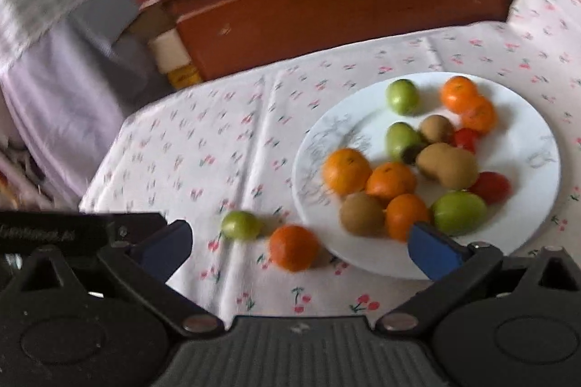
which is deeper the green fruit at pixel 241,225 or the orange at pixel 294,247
green fruit
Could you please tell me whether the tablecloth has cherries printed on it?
Yes, it does.
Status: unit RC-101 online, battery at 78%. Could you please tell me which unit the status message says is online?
The unit that is online is RC-101.
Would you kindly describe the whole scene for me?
A table is covered with a white cloth that has a small red pattern, and a plate holding orange, green, brown and red fruit-like items sits on it. One green item and one orange item lie on the cloth beside the plate. A dark gripper with blue-tipped fingers is in the foreground, and grey fabric hangs in the background at the left.
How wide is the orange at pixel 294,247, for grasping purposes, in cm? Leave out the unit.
3.2
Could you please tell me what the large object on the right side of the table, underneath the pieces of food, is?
A white plate.
